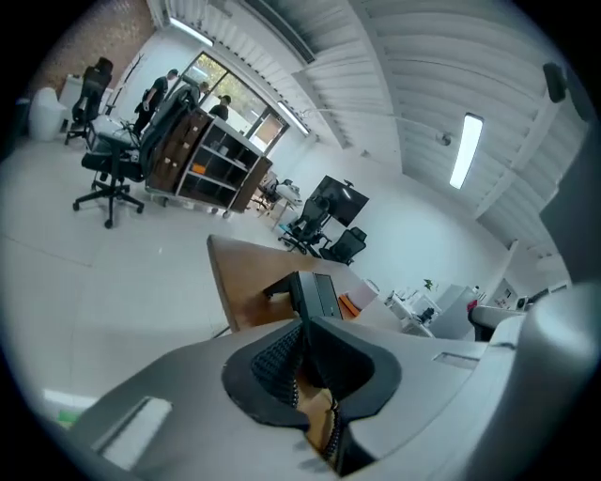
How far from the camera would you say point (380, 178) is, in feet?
approximately 8.1 ft
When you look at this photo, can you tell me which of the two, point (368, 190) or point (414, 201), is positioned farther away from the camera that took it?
point (368, 190)
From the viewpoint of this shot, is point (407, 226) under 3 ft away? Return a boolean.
false
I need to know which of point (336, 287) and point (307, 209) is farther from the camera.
point (307, 209)
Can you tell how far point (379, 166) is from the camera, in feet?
approximately 8.4 ft
